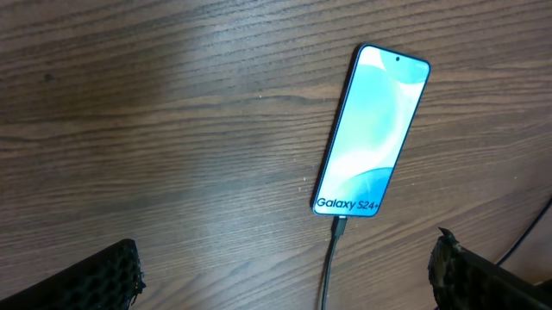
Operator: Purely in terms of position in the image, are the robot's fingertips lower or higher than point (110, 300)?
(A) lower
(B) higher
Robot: B
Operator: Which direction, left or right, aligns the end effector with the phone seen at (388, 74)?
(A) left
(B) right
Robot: B
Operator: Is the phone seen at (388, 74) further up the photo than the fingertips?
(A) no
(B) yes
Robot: B
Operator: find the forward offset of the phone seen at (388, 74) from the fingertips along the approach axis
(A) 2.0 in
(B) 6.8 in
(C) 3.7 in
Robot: B
